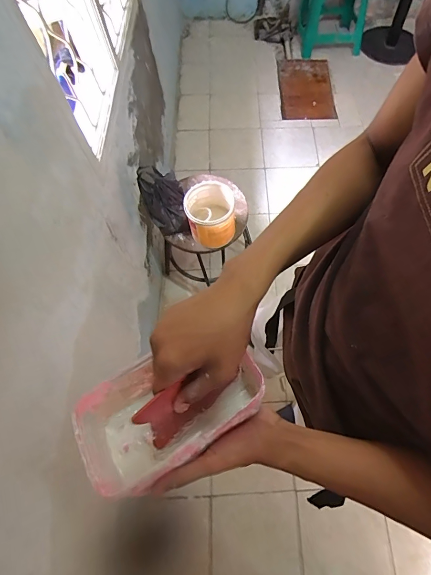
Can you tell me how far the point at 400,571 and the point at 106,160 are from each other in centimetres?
159.0

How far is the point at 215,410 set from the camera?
42.6cm

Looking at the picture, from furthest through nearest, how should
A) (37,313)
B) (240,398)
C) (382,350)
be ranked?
(37,313), (240,398), (382,350)

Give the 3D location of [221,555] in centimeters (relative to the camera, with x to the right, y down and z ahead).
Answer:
(2.9, 87.3, 124.5)

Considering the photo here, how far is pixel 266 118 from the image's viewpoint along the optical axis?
2.076m

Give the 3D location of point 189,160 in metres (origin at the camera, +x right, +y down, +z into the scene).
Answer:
(-0.140, -0.731, 2.006)

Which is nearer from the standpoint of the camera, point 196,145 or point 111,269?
point 111,269

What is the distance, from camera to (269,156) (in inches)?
76.66

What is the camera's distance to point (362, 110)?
1990 mm

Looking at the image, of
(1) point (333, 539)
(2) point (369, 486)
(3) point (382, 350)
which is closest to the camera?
(3) point (382, 350)

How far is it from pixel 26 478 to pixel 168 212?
2.681 ft

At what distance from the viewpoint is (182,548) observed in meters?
1.275

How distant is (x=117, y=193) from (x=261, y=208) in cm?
87.3

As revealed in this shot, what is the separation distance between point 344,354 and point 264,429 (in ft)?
0.415

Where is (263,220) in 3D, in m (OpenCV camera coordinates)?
(0.250, -0.348, 1.773)

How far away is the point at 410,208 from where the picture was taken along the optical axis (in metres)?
0.243

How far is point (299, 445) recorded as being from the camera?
387 mm

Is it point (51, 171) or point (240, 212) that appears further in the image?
point (240, 212)

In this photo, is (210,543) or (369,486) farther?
(210,543)

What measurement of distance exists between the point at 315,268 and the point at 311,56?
237.9 centimetres

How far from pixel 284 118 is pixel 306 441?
2098 millimetres

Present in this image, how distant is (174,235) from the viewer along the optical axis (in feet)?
4.094

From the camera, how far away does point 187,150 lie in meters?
2.031
